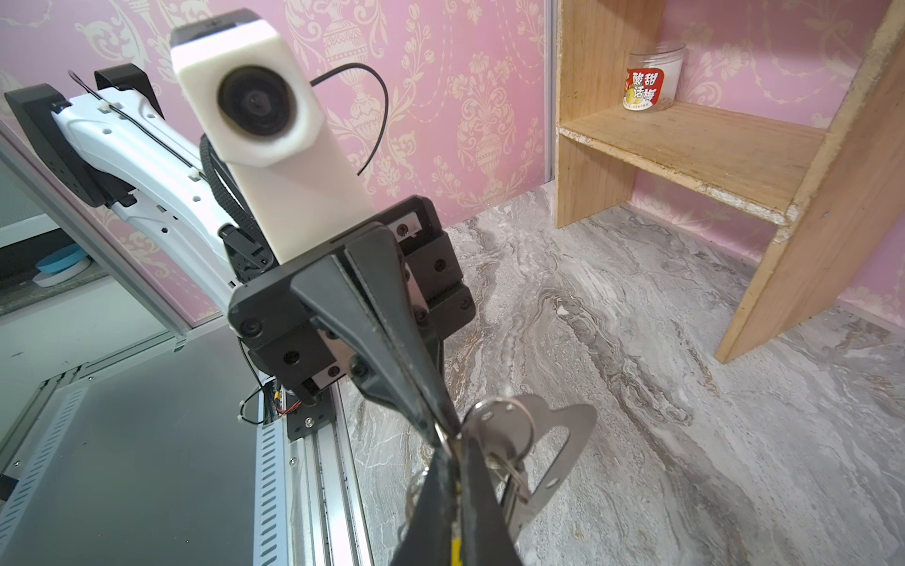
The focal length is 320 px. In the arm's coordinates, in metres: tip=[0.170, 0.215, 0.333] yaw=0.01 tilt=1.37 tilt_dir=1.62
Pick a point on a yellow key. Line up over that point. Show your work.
Yellow key: at (455, 544)
Going straight down, the gripper lands at: (451, 457)
Error right in the image: about 0.005 m
Error up in the image: about -0.025 m
Image right, in the arm's axes = (cos(yaw), sin(yaw)) = (cos(0.01), sin(0.01)) = (1.000, 0.010)
Image up, in the arm's axes = (-sin(yaw), cos(yaw)) = (-0.010, 1.000)
Move = error right * image right + error up * image up = 0.005 * (1.000, 0.010) + (-0.025) * (-0.010, 1.000) = (0.005, -0.025) m
New position = tip + move = (0.170, 0.215) + (0.005, -0.025) = (0.175, 0.190) m
Distance to move = sqrt(0.005^2 + (-0.025)^2) = 0.025 m
Already lined up (within 0.02 m)? 0.025 >= 0.02, so no
